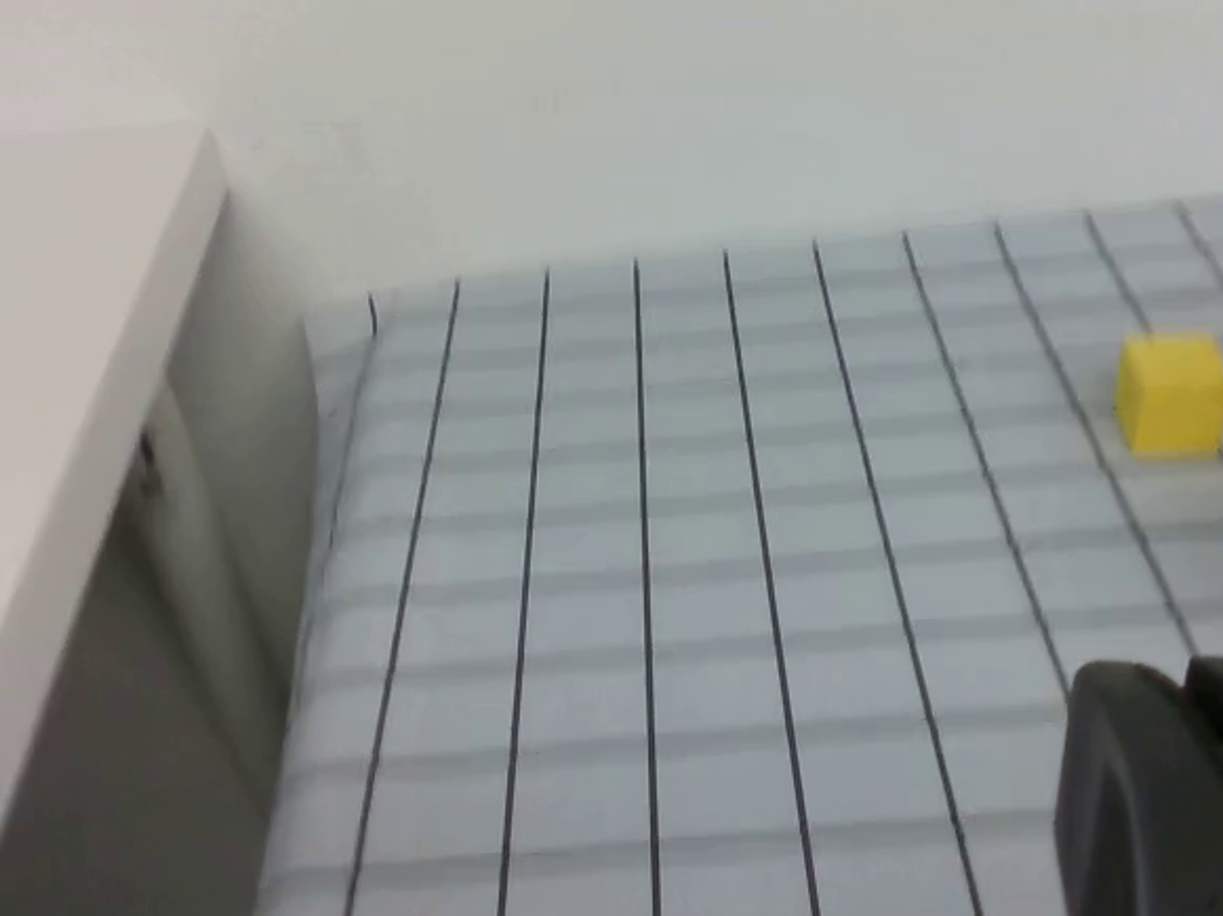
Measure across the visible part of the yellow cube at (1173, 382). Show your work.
Real span ≈ 5.1 cm
Endpoints: (1173, 335), (1173, 453)
Span in the image = 453 - 335 = 118 px
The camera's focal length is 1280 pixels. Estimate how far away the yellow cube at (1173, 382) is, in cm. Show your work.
Depth = focal length × real span / span in the image = 1280 × 5.1 / 118 = 55.3 cm
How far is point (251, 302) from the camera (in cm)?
71.7
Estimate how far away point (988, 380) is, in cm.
61.4
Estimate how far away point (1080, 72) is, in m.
0.68
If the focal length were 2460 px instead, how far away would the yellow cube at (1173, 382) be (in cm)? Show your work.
Depth = focal length × real span / span in the image = 2460 × 5.1 / 118 = 106.3 cm
